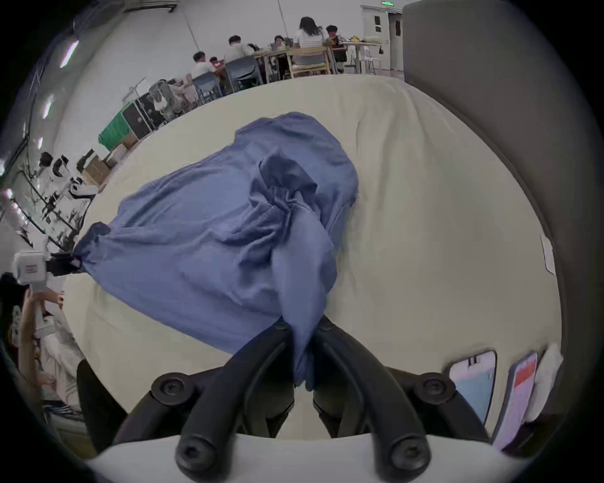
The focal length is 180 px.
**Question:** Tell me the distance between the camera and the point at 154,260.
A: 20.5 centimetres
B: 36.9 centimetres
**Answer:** A: 20.5 centimetres

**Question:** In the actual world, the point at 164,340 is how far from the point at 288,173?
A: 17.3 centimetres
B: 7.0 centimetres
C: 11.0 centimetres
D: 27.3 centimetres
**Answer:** D: 27.3 centimetres

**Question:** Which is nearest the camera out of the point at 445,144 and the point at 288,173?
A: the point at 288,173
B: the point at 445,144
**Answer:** A: the point at 288,173

